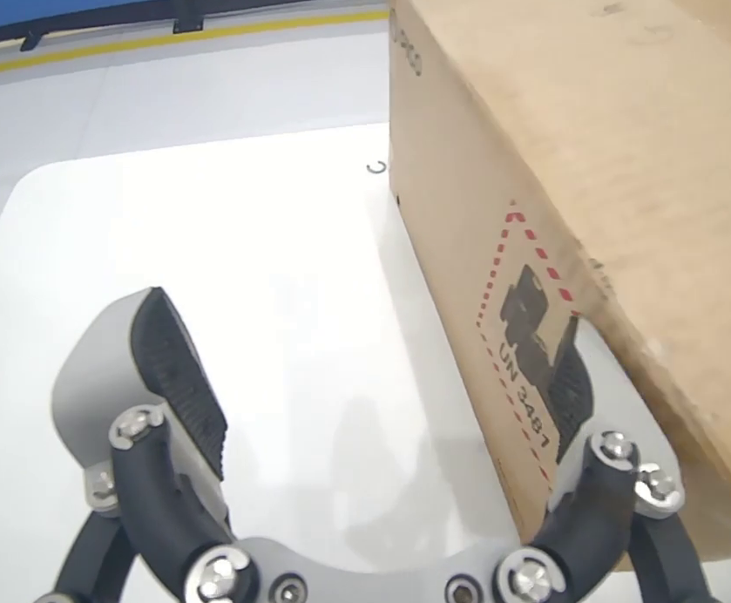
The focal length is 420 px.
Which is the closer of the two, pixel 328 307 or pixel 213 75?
pixel 328 307

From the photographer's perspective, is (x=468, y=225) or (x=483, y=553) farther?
(x=468, y=225)

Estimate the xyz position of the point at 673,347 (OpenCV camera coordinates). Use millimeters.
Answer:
(72, 11, 93)

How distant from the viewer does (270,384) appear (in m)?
0.265

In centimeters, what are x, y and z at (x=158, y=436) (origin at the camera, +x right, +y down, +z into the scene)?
(-4.1, 2.7, 8.2)

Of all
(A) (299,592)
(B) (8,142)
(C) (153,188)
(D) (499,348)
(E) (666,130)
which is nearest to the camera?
(A) (299,592)

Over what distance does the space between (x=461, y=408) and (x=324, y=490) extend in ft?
0.305

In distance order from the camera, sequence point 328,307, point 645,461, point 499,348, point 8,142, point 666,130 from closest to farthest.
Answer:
1. point 645,461
2. point 666,130
3. point 499,348
4. point 328,307
5. point 8,142

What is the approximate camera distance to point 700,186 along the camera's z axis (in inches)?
4.29

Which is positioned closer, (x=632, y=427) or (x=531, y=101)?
(x=632, y=427)

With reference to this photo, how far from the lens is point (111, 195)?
0.370 meters

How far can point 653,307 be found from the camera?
9.9 cm

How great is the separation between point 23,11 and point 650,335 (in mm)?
2608

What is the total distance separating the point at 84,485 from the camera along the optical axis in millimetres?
234

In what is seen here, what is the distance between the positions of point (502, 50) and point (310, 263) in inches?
7.95

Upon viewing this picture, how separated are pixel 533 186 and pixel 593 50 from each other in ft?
0.208

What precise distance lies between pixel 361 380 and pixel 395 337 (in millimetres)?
38

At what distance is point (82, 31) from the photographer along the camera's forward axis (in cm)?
190.8

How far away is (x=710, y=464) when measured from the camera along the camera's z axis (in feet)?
0.275

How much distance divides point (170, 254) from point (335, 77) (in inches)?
62.06

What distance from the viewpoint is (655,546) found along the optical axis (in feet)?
0.240

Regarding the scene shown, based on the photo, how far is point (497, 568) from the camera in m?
0.058

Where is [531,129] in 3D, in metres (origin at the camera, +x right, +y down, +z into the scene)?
(0.054, -0.056, 0.133)
